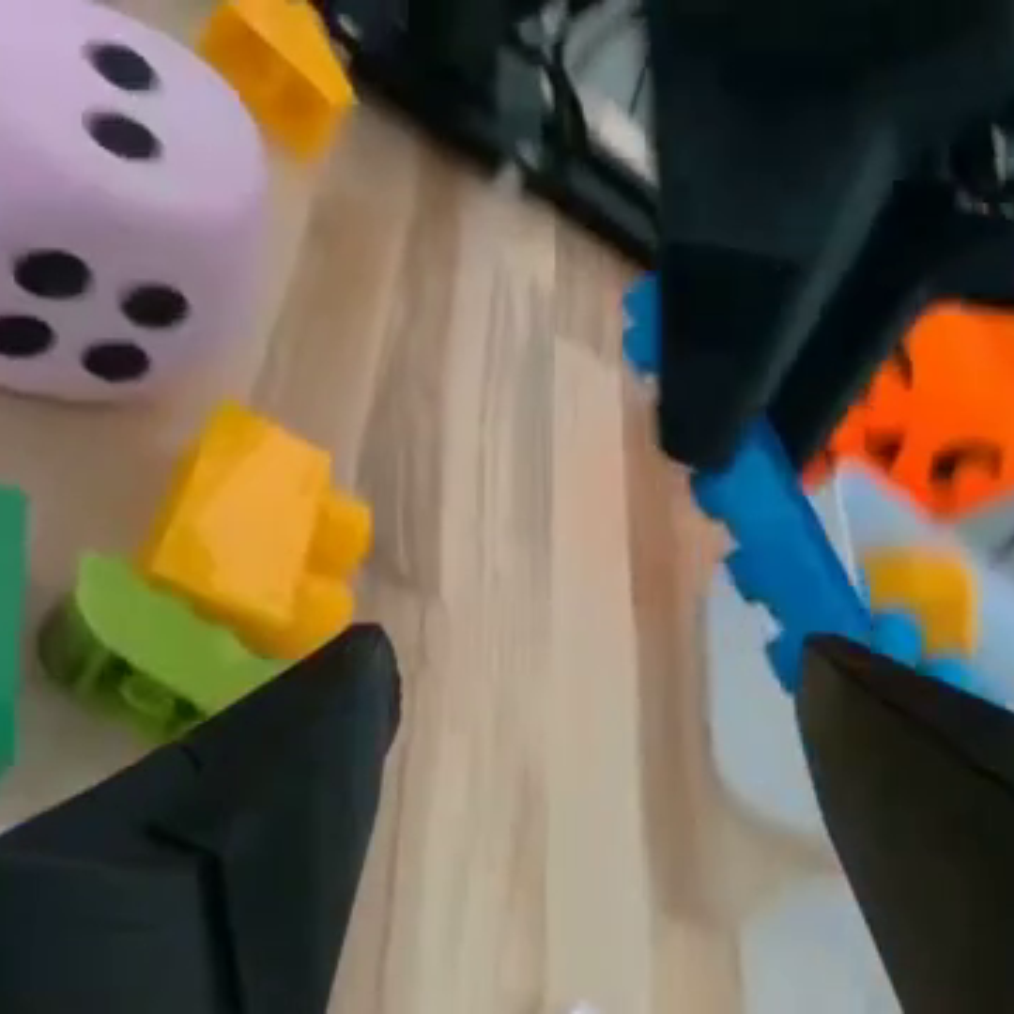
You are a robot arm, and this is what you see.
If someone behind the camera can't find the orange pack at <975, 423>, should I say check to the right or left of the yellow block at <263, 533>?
right
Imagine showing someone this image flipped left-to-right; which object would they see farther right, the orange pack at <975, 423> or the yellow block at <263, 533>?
the yellow block
